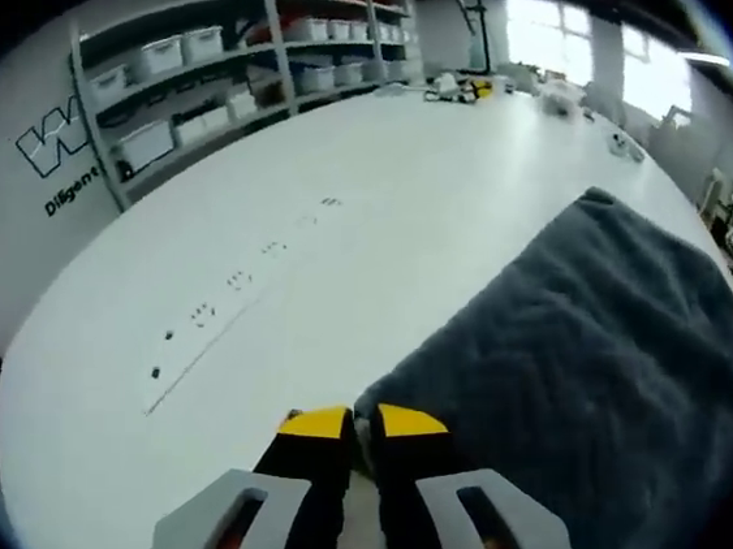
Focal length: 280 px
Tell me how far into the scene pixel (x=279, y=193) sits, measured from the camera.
Approximately 32.9 cm

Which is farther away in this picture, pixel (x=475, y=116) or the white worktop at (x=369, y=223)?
Pixel (x=475, y=116)

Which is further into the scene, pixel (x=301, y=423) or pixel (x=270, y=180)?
Pixel (x=270, y=180)

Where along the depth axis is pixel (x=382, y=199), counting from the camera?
Approximately 27.8 cm

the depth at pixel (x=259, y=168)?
Approximately 43.1 cm

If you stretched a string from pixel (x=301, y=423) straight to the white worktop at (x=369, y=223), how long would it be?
Approximately 19.0 cm

